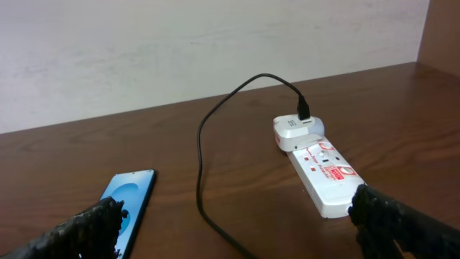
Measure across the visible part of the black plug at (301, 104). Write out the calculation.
Actual span ≈ 3.6 cm
Opposite edges: (300, 95), (304, 119)
Span in pixels = √((304 − 300)² + (119 − 95)²) = 24 px
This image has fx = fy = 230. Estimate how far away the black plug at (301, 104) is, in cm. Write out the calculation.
Distance = focal length × actual span / span in pixels = 230 × 3.6 / 24 = 34.5 cm
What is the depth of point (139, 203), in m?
0.31
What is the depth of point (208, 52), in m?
0.56
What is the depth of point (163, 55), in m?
0.55
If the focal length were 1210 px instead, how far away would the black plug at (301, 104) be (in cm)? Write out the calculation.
Distance = focal length × actual span / span in pixels = 1210 × 3.6 / 24 = 181.5 cm
